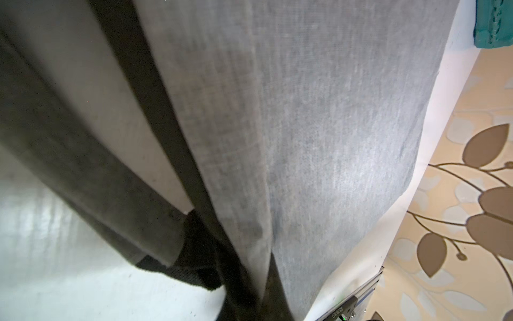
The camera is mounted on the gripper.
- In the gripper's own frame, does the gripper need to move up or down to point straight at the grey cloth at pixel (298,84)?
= up
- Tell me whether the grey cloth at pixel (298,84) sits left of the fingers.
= Nope.
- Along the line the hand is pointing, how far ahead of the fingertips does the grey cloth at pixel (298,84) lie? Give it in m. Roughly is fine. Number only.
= 0.02
